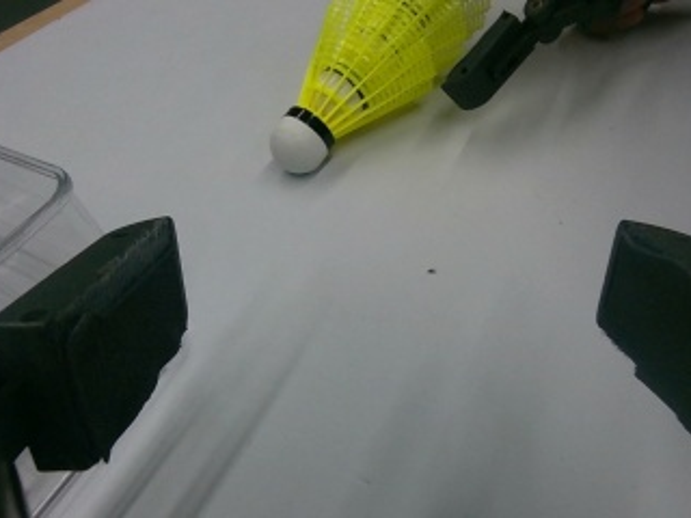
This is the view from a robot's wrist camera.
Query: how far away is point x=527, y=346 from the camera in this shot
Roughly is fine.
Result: 15 cm
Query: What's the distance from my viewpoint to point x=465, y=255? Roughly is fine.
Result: 18 cm
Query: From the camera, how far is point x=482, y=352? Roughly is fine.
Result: 16 cm
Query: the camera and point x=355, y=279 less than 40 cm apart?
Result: yes
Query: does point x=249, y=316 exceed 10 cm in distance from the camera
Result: yes
